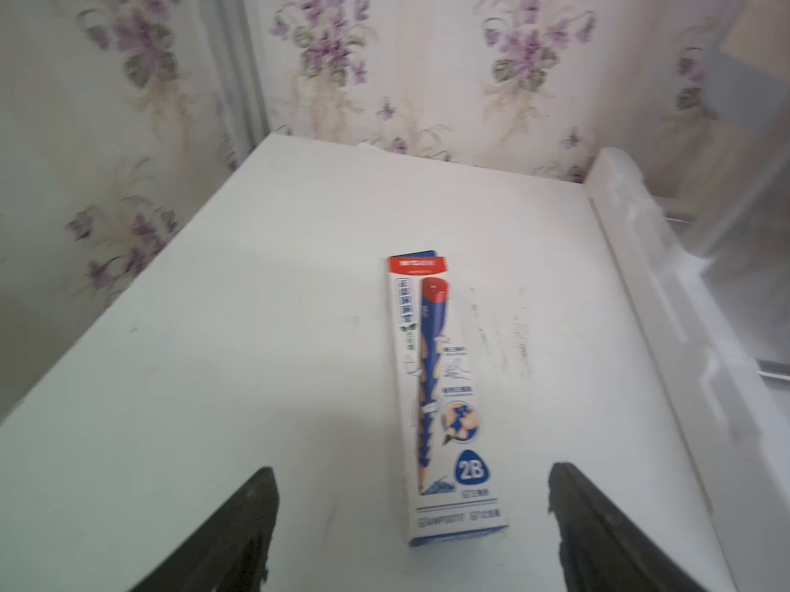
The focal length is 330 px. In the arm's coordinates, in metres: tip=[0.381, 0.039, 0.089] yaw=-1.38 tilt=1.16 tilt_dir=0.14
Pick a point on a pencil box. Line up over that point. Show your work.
Pencil box: pixel (436, 388)
Spot straight below the gripper: (395, 523)
Gap right in the image ≈ 0.021 m
Gap up in the image ≈ 0.062 m
Image right, in the arm's axes = (cos(yaw), sin(yaw)) = (cos(-1.38), sin(-1.38)) = (0.190, -0.982)
Image up, in the arm's axes = (-sin(yaw), cos(yaw)) = (0.982, 0.190)
Move = gap right × image right + gap up × image up = 0.021 × (0.190, -0.982) + 0.062 × (0.982, 0.190) = (0.065, -0.009) m
Goal = tip + move = (0.381, 0.039) + (0.065, -0.009) = (0.446, 0.030) m
Distance to move = √(0.065² + (-0.009)²) = 0.066 m
Already lined up (within 0.02 m)? 0.066 ≥ 0.02, so no
